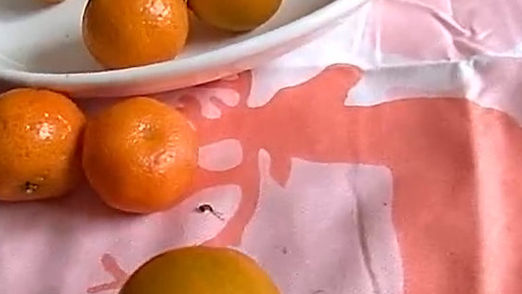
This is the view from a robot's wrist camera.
### If the tangerine at (140, 144) were shoved to the left across the picture, would it head toward the middle or the edge?
[1] the middle
[2] the edge
[2] the edge

### If the hand sits mid-frame, which side of it, right or left, has more room to spare because of the tangerine at (140, 144)?
[1] right
[2] left
[1] right

